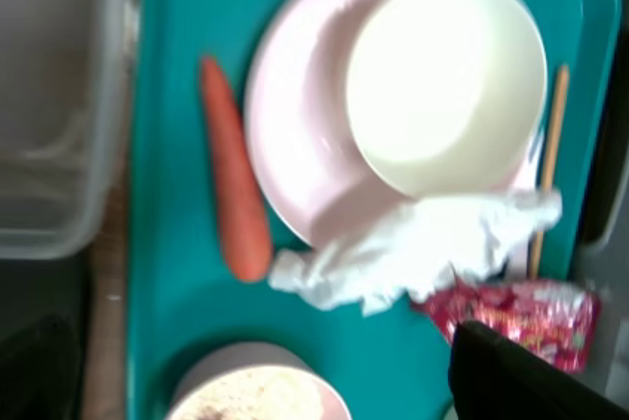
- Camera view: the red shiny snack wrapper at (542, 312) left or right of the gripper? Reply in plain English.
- To center on the red shiny snack wrapper at (542, 312), the arm must translate right.
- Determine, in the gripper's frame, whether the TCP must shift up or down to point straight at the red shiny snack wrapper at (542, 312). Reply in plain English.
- For pointing at the red shiny snack wrapper at (542, 312), the required vertical shift in the gripper's own frame is down.
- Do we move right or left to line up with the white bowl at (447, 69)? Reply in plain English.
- To line up with the white bowl at (447, 69), the gripper must shift right.
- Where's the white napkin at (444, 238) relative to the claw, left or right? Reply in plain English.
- For alignment with the white napkin at (444, 238), the direction of travel is right.
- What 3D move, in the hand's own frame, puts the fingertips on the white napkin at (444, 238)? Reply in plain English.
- Measured from the fingertips in gripper coordinates, the white napkin at (444, 238) lies 0.098 m right, 0.078 m down and 0.148 m forward.
